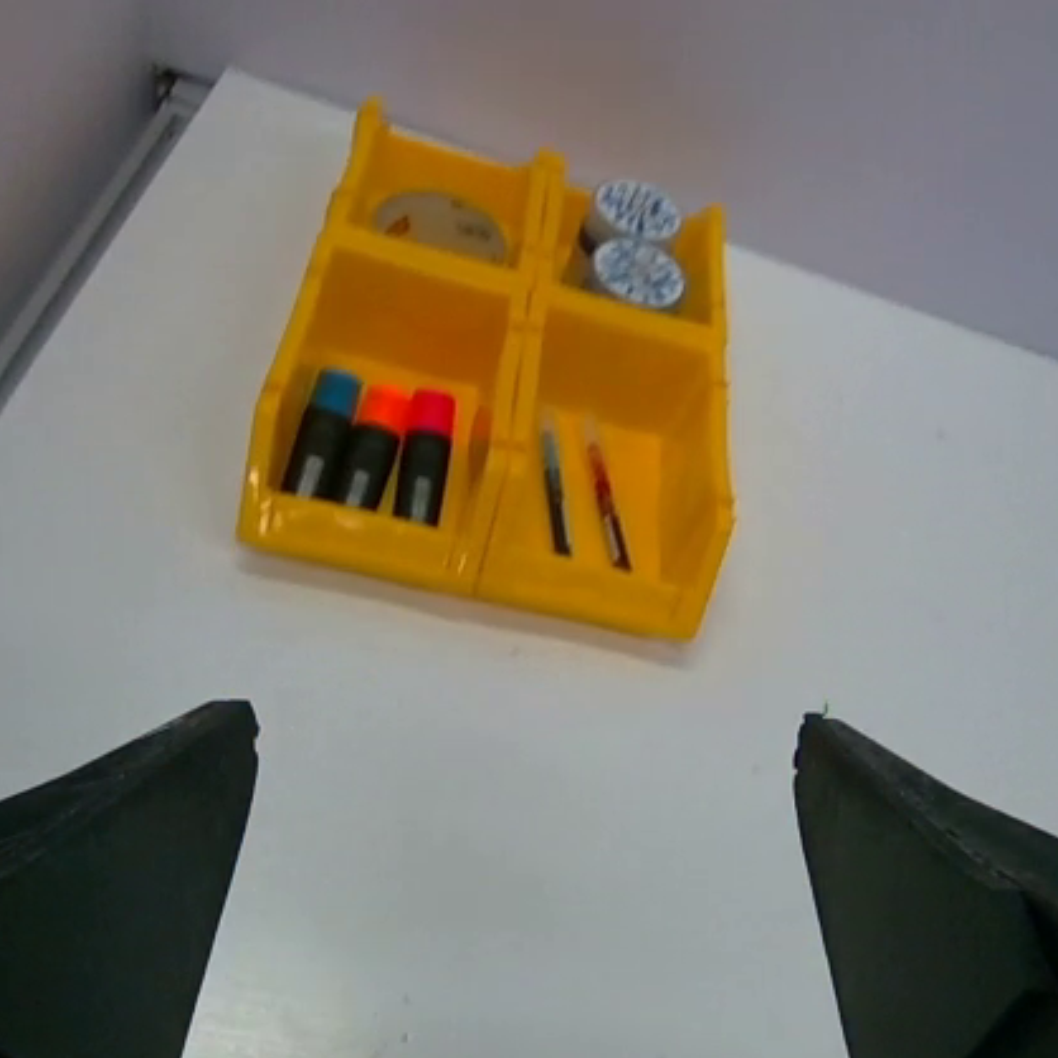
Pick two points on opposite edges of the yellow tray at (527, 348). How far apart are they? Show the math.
True size: about 23.8 cm
Opposite edges: (292, 316), (725, 448)
Apparent size = sqrt((725 - 292)^2 + (448 - 316)^2) = 453 px
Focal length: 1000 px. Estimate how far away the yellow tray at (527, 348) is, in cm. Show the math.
Depth = focal length * true size / apparent size = 1000 * 23.8 / 453 = 52.5 cm
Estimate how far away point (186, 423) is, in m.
0.543
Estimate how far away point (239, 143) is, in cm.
67.8
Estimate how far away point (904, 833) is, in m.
0.099
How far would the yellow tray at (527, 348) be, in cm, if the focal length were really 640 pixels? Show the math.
Depth = focal length * true size / apparent size = 640 * 23.8 / 453 = 33.6 cm
